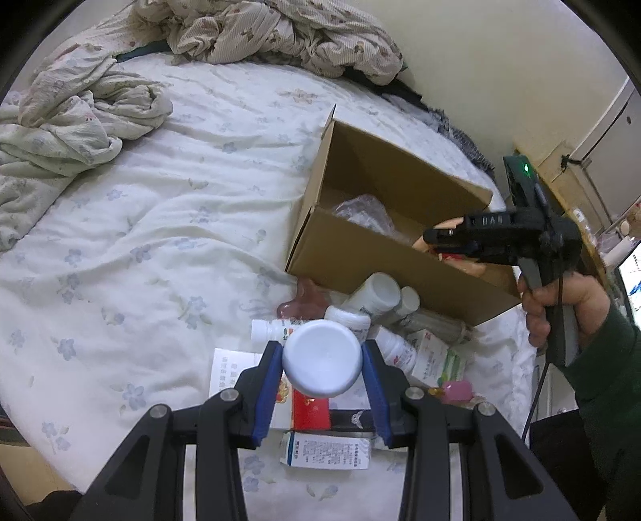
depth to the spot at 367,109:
25.4 inches
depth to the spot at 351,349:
4.4 inches
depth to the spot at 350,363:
4.3 inches
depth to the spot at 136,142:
10.4 inches
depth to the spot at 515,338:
12.5 inches
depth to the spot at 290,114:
17.1 inches
